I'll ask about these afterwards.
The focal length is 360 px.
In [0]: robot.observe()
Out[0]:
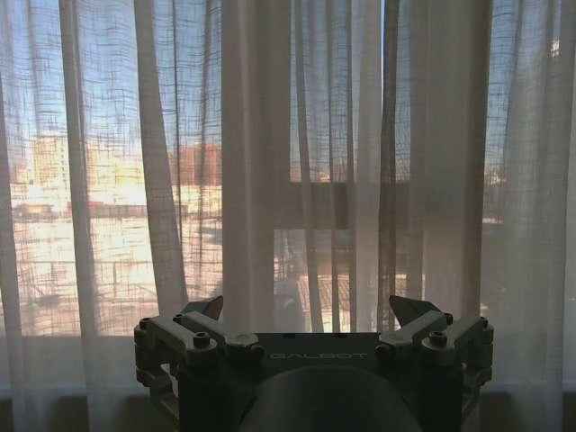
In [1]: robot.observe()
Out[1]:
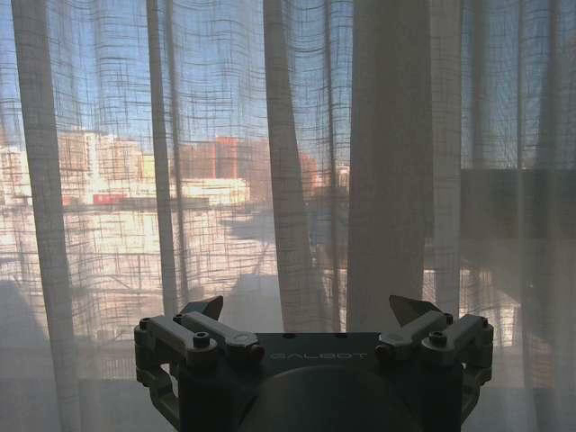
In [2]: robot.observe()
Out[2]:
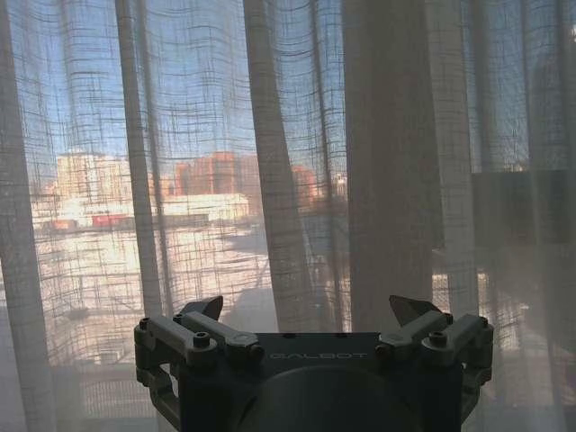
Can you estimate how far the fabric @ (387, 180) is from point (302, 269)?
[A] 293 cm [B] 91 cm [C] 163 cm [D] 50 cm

[D]

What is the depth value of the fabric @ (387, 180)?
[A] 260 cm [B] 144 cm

[B]

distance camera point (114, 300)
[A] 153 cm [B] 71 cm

[A]

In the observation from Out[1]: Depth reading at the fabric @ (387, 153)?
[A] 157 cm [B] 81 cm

[A]

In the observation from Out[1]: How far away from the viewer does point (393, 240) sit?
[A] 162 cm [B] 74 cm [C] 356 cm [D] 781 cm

[A]

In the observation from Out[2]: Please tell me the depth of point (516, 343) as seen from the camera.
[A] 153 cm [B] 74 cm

[A]

